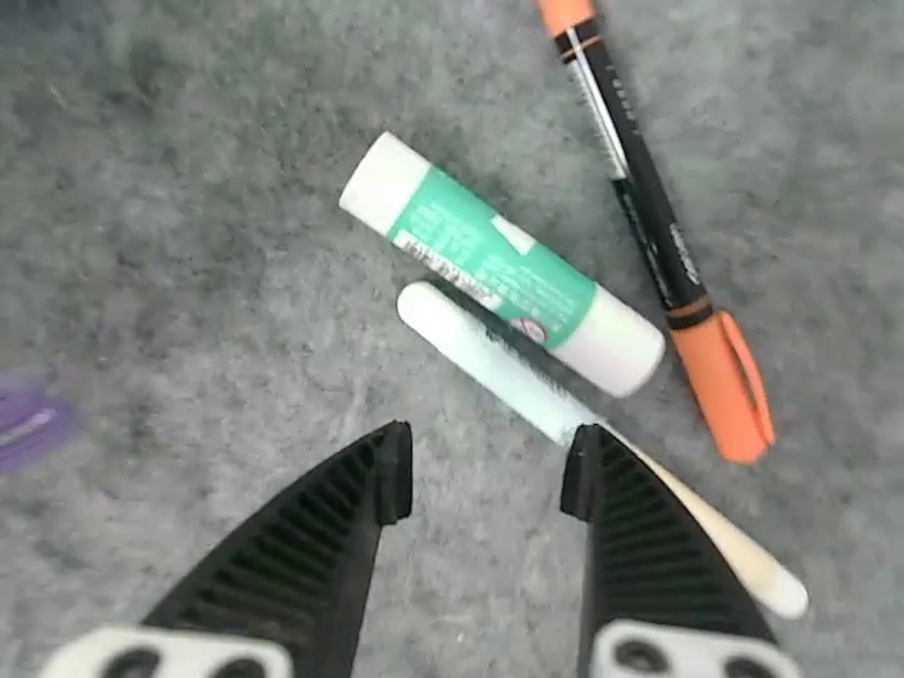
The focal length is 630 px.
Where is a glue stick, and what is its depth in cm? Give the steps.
Location: (406, 198)
Edges: (358, 165), (652, 370)
Span in the image = √((652 - 358)² + (370 - 165)²) = 358 px
Physical span ≈ 8.4 cm
Depth = focal length × physical span / span in the image = 630 × 8.4 / 358 = 14.8 cm
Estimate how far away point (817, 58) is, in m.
0.157
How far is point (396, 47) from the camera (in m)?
0.153
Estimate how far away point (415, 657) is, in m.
0.182
